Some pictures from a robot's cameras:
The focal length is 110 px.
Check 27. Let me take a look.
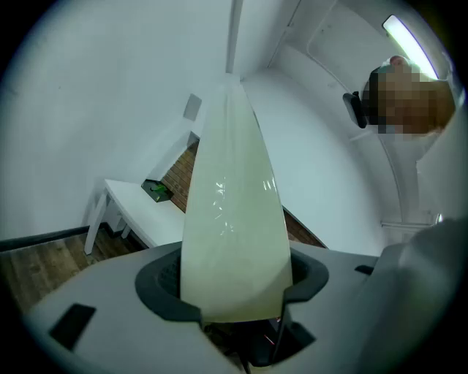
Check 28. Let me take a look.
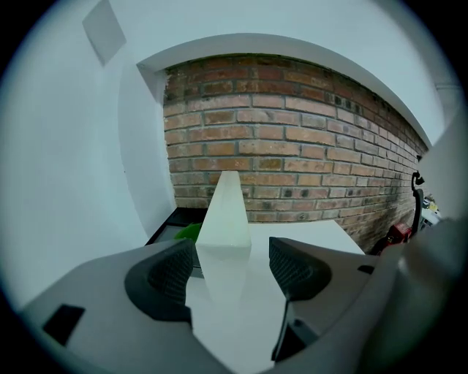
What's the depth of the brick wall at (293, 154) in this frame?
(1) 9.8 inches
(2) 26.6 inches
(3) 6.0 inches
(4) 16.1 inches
4
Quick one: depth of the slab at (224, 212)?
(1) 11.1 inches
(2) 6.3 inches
2
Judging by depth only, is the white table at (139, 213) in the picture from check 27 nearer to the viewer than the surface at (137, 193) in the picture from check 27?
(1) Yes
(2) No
1
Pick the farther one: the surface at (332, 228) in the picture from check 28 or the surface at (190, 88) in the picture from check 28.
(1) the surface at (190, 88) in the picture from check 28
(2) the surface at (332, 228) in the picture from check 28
2
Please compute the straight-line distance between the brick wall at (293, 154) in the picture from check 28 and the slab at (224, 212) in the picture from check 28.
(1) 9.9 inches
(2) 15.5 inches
2
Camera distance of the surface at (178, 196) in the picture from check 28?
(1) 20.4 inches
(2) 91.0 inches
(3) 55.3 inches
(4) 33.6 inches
1
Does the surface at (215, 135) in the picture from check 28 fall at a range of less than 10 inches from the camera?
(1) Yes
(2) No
2
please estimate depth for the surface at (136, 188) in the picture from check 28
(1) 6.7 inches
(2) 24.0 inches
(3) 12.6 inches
3
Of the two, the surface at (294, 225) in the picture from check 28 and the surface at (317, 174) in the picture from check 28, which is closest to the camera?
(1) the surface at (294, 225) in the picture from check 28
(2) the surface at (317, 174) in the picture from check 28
2
